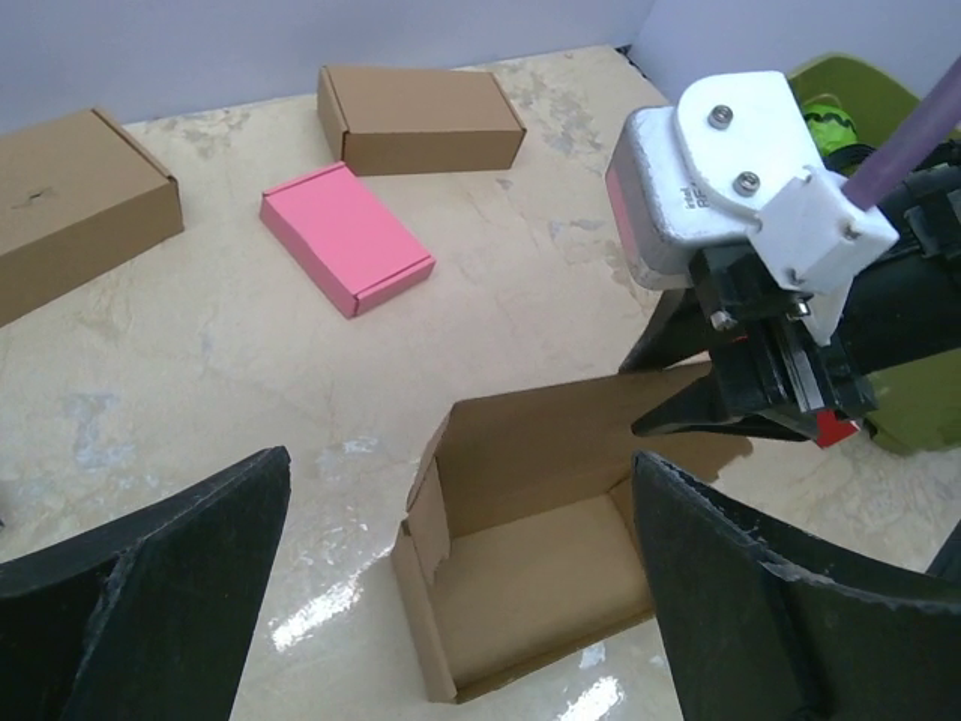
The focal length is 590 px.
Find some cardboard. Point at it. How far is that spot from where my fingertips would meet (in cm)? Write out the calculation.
Where the fingertips would meet: at (457, 462), depth ~ 14.8 cm
Cardboard: at (332, 224), depth ~ 47.6 cm
Ahead = object depth - fingertip depth = 47.6 - 14.8 = 32.8 cm
Right of the fingertips ~ -12.0 cm
Down from the fingertips ~ -13.9 cm
Total distance = sqrt(ahead**2 + right**2 + down**2) = sqrt(32.8**2 + (-12.0)**2 + (-13.9)**2) = 37.6 cm
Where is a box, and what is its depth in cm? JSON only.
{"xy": [392, 120], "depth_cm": 52.5}
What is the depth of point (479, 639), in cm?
37.2
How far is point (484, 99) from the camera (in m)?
0.581
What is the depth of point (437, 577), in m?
0.384
